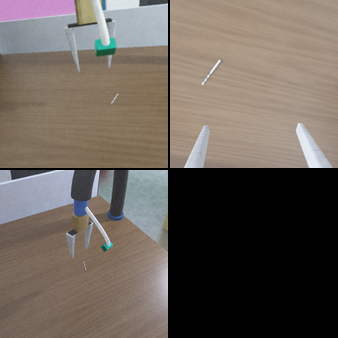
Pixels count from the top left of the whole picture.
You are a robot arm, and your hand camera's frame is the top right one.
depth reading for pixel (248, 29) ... 21.3 cm
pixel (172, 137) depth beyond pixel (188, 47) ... 10.7 cm
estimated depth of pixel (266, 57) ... 24.0 cm
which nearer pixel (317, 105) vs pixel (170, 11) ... pixel (170, 11)
